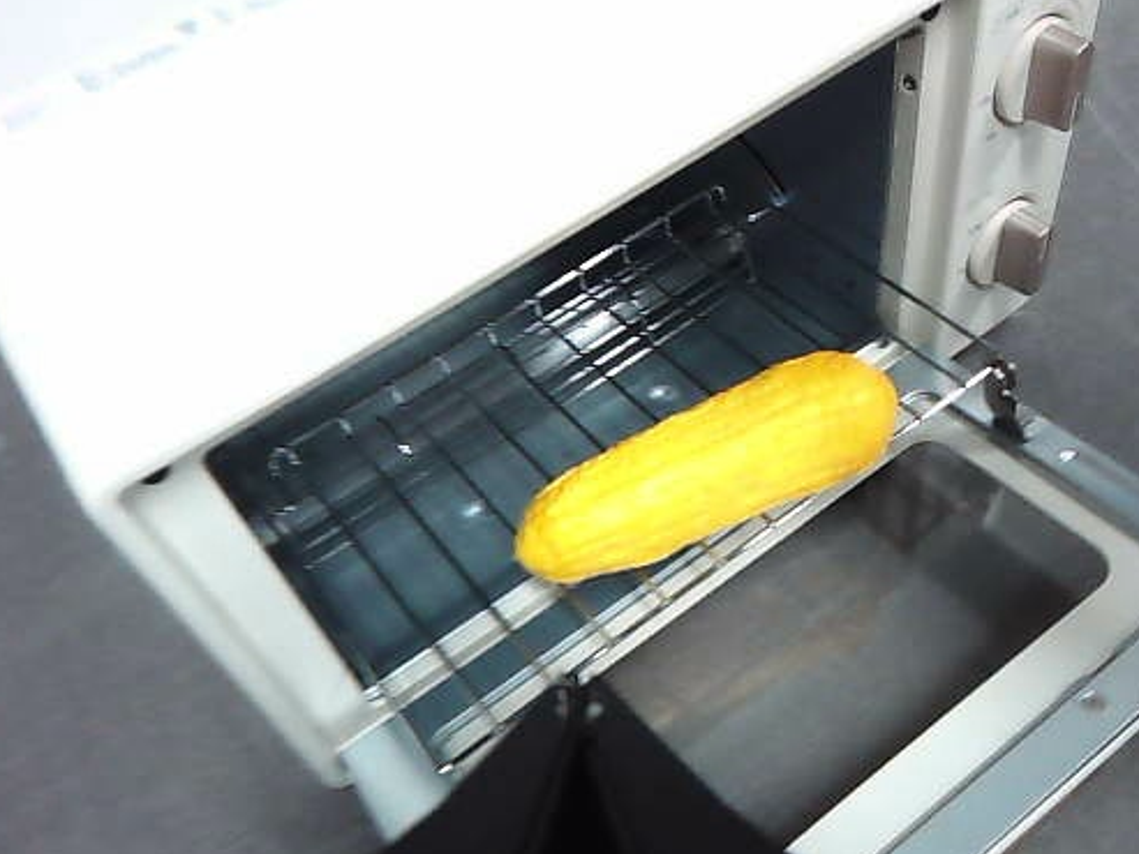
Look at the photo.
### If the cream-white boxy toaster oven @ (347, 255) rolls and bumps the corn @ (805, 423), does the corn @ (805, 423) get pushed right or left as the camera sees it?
Right

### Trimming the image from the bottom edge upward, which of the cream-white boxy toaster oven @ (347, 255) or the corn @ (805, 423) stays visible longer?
The cream-white boxy toaster oven

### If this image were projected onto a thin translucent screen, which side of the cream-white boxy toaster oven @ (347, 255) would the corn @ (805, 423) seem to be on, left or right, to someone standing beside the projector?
Right

